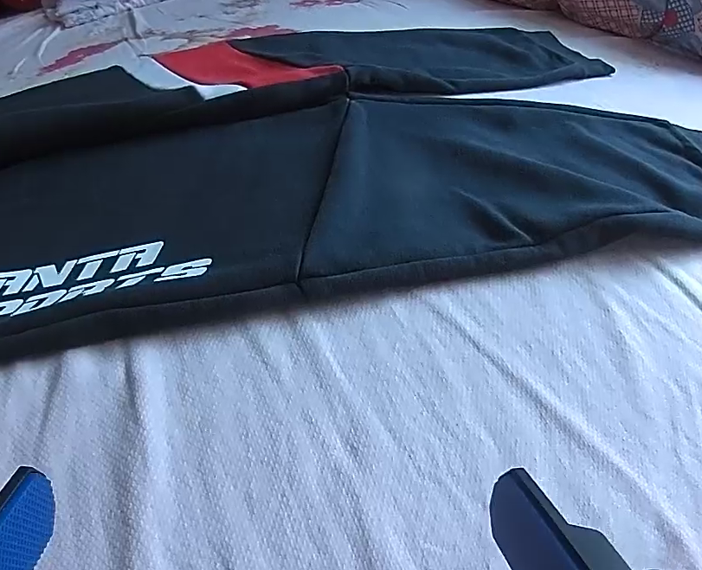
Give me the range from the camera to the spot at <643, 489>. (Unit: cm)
roughly 17 centimetres
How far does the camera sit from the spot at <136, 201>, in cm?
roughly 28 centimetres
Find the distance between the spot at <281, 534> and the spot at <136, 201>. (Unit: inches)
roughly 8 inches
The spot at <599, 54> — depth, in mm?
roughly 540 millimetres
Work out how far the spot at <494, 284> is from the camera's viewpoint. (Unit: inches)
roughly 9 inches
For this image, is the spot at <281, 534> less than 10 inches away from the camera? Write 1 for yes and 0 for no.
1
